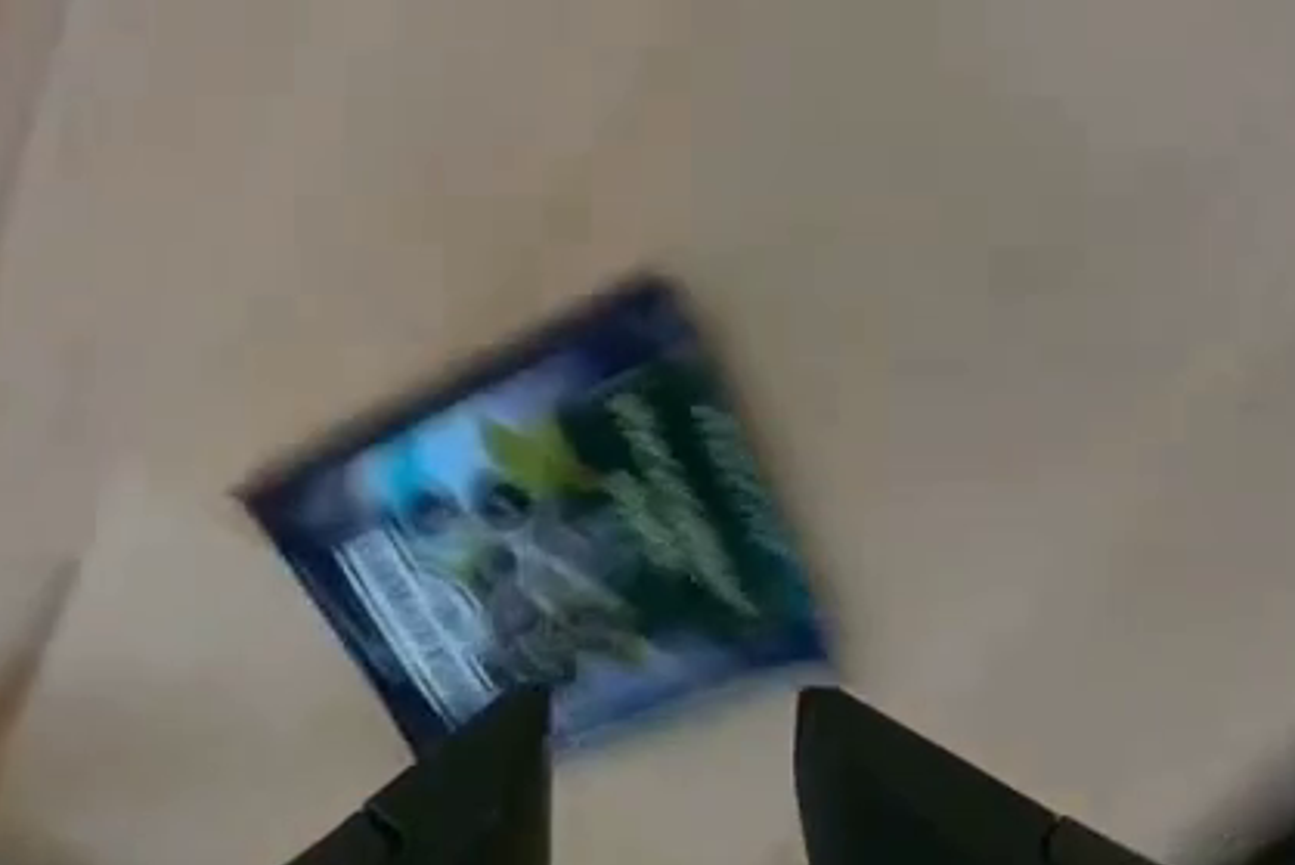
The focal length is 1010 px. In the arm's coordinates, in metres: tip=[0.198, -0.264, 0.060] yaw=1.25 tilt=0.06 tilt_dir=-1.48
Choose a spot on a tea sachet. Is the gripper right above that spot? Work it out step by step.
Tea sachet: at (540, 568)
Going straight down, the gripper lands at: (685, 570)
Error right in the image: about -0.023 m
Error up in the image: about -0.001 m
Image right, in the arm's axes = (cos(yaw), sin(yaw)) = (cos(1.25), sin(1.25)) = (0.315, 0.949)
Image up, in the arm's axes = (-sin(yaw), cos(yaw)) = (-0.949, 0.315)
Move = error right * image right + error up * image up = -0.023 * (0.315, 0.949) + (-0.001) * (-0.949, 0.315) = (-0.006, -0.022) m
Target = tip + move = (0.198, -0.264) + (-0.006, -0.022) = (0.192, -0.286) m
Distance to move = sqrt((-0.006)^2 + (-0.022)^2) = 0.023 m
Lined up (within 0.02 m)? 0.023 >= 0.02, so no
